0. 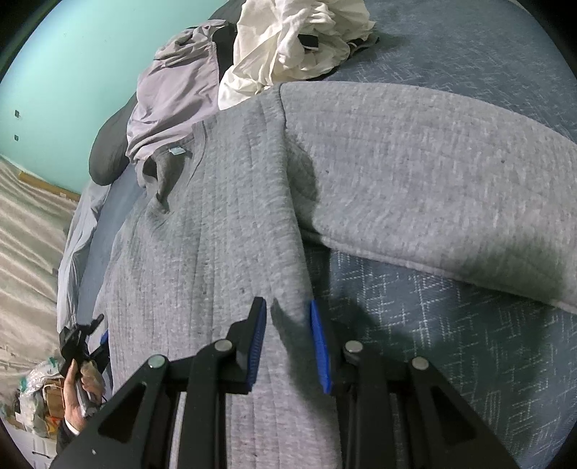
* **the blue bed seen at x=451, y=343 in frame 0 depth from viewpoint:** 84 mm.
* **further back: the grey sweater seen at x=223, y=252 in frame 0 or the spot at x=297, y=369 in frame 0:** The grey sweater seen at x=223, y=252 in frame 0.
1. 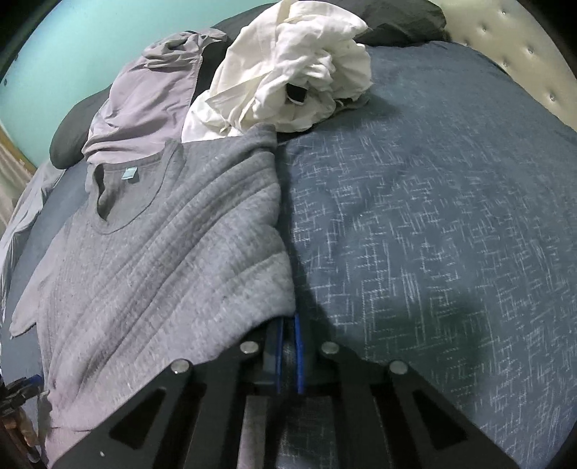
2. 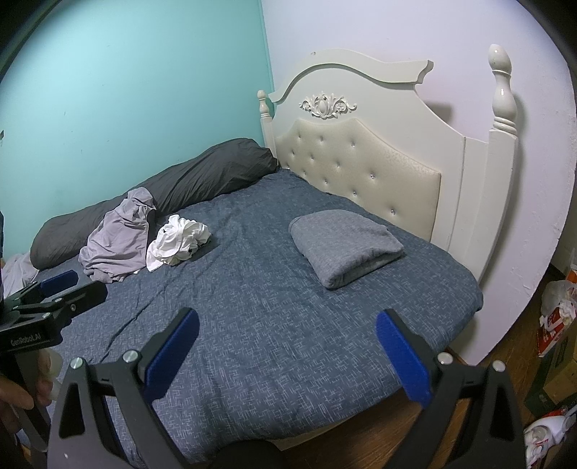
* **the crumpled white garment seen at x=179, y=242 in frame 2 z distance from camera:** 681 mm.
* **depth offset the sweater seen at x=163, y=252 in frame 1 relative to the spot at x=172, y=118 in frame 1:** -129 mm.
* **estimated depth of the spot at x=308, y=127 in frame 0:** 157 mm.
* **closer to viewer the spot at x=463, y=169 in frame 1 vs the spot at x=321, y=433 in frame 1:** The spot at x=321, y=433 in frame 1.
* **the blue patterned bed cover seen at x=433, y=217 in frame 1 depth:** 140 mm.
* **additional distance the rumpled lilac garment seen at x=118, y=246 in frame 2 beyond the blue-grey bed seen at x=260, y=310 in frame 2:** 210 mm.
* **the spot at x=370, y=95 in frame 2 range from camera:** 537 mm.
